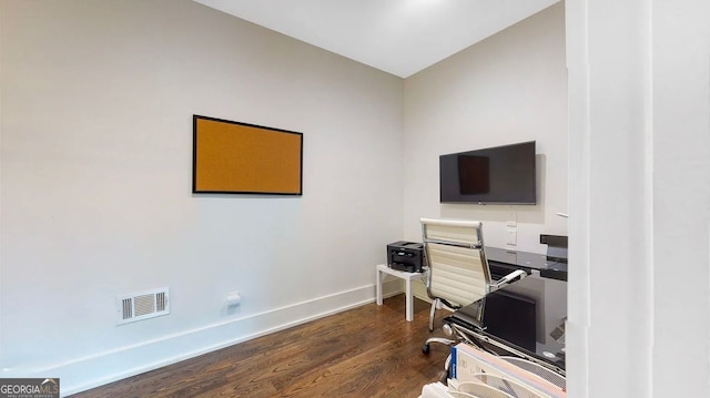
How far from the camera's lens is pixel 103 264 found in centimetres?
176

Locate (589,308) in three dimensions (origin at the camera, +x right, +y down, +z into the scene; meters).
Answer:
(0.26, 0.12, 0.30)

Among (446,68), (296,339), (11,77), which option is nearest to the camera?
(11,77)

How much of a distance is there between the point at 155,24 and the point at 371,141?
2088mm

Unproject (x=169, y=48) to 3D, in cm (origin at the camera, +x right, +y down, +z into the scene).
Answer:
(-137, -111, 198)

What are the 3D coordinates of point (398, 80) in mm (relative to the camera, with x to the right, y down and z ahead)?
(552, -1495, 3379)

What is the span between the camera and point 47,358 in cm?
161

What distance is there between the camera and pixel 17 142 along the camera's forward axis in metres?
1.54

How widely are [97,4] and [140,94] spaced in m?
0.58

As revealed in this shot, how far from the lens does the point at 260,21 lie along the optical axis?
232cm

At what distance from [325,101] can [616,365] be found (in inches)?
111

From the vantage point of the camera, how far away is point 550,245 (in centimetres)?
213

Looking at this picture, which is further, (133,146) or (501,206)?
(501,206)

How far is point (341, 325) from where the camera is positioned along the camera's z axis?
252 cm

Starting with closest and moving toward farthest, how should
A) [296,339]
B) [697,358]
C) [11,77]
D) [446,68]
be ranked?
[697,358] < [11,77] < [296,339] < [446,68]

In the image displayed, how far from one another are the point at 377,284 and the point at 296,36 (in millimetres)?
2661

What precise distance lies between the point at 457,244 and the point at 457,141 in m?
1.43

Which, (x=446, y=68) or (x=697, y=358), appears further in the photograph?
(x=446, y=68)

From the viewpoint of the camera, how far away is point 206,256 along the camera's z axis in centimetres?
213

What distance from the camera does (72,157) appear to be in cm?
167

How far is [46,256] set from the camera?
1612 mm

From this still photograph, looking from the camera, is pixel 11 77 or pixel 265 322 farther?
pixel 265 322

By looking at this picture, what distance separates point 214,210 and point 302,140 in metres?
1.00
